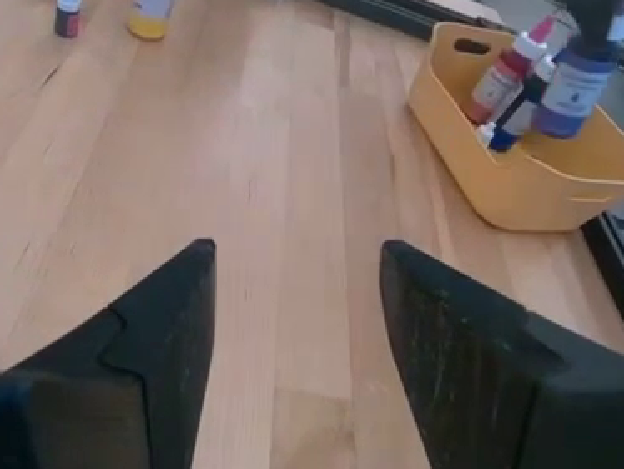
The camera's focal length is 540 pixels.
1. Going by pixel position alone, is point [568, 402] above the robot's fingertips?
no
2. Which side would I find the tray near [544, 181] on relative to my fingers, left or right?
right
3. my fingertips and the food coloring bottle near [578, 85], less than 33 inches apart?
yes
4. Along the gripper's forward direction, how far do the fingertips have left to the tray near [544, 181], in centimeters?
27.1 centimeters
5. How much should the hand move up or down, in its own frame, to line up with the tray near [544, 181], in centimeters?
7.9 centimeters down
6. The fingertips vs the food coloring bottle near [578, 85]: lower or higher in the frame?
lower
